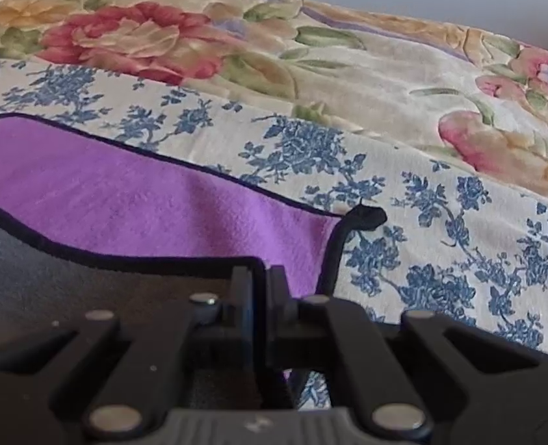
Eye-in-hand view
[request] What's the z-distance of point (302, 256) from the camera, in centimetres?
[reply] 25.9
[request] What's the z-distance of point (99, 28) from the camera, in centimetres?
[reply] 55.9
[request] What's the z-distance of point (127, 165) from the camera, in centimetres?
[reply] 29.9
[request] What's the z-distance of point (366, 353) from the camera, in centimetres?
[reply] 7.7
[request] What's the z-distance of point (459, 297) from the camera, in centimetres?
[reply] 25.3
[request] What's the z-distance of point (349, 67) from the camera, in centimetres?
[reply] 56.3
